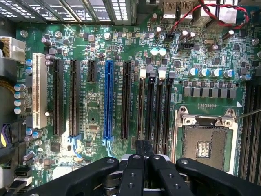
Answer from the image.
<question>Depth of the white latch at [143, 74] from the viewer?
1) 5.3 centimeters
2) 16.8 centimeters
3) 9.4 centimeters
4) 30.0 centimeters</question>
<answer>2)</answer>
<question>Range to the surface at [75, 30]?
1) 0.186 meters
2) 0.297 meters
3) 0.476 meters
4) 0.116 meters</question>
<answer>1)</answer>
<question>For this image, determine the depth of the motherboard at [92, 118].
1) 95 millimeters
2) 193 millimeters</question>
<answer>2)</answer>
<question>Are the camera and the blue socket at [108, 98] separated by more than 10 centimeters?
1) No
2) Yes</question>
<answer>2)</answer>
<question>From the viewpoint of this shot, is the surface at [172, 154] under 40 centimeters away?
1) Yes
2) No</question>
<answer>1)</answer>
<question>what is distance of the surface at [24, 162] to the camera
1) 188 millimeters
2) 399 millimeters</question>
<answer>1)</answer>
